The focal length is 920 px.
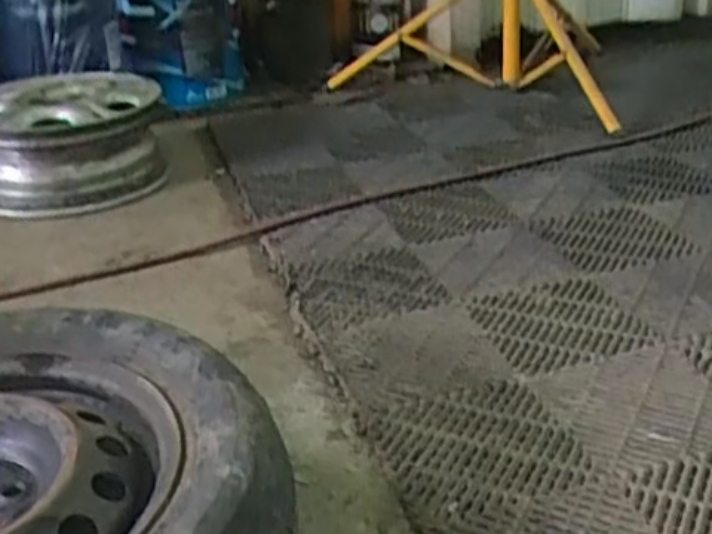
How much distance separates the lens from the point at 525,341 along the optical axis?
1160 mm

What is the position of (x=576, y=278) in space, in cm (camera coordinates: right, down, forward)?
(31.3, 1.6, 129.9)

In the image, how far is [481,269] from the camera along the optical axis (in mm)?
1356

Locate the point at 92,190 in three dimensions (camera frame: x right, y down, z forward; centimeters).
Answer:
(-46.4, -13.5, 163.2)

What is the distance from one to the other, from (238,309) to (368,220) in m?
0.310

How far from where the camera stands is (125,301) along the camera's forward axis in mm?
1393

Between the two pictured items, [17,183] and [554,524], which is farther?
[17,183]

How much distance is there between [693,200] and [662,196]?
0.056 meters

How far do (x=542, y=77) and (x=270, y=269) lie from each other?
992mm

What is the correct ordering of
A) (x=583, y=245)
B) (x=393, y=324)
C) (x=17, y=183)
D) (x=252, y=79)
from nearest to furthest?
(x=393, y=324)
(x=583, y=245)
(x=17, y=183)
(x=252, y=79)

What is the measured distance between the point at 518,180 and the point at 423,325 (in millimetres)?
542

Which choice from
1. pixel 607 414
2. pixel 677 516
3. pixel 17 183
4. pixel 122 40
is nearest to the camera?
pixel 677 516

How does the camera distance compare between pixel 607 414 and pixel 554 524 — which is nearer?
pixel 554 524

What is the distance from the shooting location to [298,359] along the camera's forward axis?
118.0 centimetres

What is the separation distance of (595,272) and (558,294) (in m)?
0.091

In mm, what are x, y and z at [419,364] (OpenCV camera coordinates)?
(78, 120, 1130)

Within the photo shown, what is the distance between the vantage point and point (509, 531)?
86.6 cm

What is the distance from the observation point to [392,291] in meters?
1.296

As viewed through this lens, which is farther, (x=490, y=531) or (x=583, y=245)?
(x=583, y=245)

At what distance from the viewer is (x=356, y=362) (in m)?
1.149

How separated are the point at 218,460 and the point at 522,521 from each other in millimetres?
318

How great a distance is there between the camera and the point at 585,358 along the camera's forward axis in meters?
1.122

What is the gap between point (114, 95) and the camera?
171.7cm
